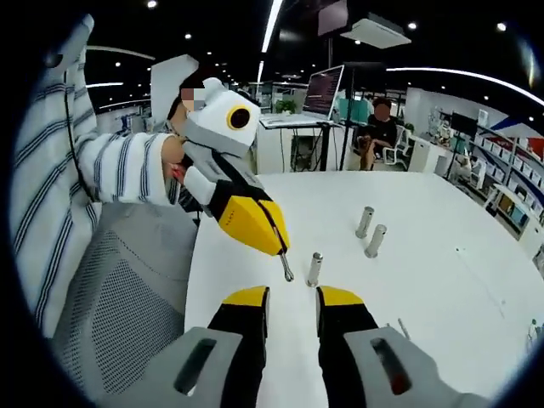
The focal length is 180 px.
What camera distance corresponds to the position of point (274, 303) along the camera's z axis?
22.2 cm

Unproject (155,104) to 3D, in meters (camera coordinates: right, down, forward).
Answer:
(-2.906, -2.343, 2.817)

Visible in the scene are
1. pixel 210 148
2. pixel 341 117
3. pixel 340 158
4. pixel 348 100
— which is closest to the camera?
pixel 210 148

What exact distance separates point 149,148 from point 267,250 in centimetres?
19.4

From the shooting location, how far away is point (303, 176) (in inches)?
23.19

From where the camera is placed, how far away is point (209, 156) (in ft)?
0.50

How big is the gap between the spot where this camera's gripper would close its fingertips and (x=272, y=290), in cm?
13.1

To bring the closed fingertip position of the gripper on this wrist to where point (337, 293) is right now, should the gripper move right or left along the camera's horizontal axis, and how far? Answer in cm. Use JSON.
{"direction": "right", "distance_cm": 2.7}

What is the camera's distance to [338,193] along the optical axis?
0.50 meters

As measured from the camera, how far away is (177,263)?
29.2cm

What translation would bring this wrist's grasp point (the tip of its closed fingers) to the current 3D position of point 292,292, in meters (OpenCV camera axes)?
(0.010, 0.060, 0.112)

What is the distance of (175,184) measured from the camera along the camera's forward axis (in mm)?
197

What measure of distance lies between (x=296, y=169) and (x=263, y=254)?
204.4cm

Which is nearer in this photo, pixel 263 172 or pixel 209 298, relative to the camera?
pixel 209 298

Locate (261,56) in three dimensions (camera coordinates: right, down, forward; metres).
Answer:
(-0.559, -3.936, 3.428)

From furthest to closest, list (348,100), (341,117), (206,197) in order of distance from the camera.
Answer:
(341,117), (348,100), (206,197)

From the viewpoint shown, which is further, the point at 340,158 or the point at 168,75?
the point at 168,75

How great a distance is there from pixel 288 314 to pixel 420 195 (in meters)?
0.60

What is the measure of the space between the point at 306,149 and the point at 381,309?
222.8 centimetres

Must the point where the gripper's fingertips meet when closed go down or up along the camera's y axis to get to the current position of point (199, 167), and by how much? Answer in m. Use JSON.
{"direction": "up", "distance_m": 0.094}

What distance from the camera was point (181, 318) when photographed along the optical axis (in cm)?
23.4

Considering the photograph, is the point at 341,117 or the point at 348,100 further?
the point at 341,117

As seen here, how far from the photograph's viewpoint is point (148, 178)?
0.580ft

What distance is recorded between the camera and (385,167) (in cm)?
216.3

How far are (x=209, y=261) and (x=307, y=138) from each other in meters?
2.11

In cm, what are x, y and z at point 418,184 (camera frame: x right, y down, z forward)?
(57.6, -9.8, 60.3)

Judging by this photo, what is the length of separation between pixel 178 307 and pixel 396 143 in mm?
2545
